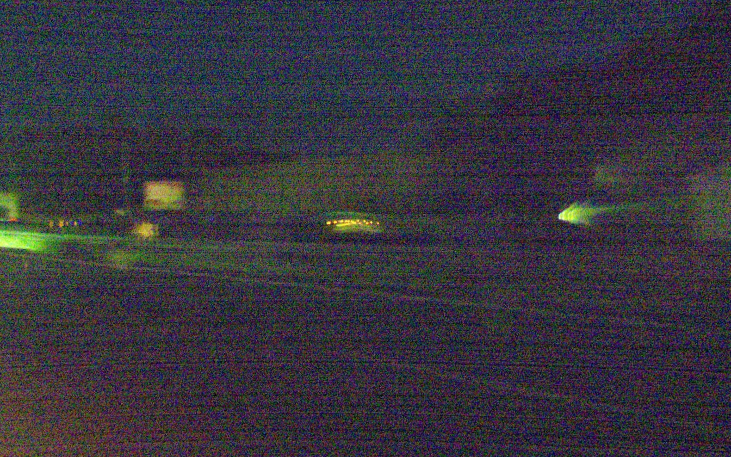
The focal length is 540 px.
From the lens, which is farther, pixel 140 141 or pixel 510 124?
pixel 140 141

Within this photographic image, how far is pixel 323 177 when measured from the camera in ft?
150

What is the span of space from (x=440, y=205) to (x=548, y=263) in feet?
95.2

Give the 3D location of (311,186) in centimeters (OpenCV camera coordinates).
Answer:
(-474, -351, 4678)

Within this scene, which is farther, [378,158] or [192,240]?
[378,158]

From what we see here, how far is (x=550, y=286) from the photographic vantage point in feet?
33.5

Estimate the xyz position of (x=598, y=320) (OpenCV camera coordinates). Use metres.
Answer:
(3.23, 1.24, 8.12)

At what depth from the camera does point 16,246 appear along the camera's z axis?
78.0ft

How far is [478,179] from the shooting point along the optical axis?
3777cm

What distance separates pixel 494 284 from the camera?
10836 mm

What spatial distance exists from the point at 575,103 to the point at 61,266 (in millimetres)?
31234

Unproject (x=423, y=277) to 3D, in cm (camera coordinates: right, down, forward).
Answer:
(116, 97, 1142)

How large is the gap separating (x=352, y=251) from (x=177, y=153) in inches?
2113

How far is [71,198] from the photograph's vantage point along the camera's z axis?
7111cm

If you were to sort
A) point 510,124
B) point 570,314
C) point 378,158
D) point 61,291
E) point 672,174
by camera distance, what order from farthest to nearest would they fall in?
point 378,158, point 510,124, point 672,174, point 61,291, point 570,314

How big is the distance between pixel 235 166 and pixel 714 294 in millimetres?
55339

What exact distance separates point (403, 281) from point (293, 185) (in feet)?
122

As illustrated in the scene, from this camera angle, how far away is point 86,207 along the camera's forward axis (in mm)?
68851

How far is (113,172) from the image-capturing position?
65.2m

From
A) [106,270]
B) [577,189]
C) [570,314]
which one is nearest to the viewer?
[570,314]

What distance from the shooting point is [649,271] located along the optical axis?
9.61m

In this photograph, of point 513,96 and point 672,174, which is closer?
point 672,174

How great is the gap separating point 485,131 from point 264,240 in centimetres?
2591
